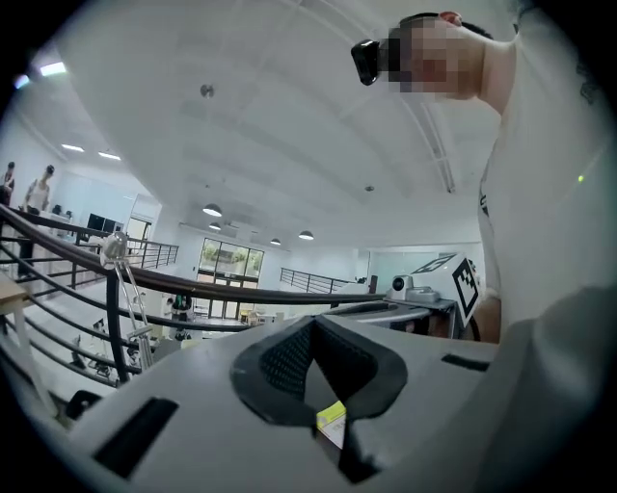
Say the depth of the spot at [374, 152]. Use m. Tell me briefly.
It's 2.55 m away.
Measure the straight-line distance from the spot at [373, 147] to the spot at [248, 238]. Use m. Tell me briefly.
6.29 m
How far into the scene is the spot at [308, 136], counting from the camera? Use m. Tell me briefly.
Roughly 2.50 m.
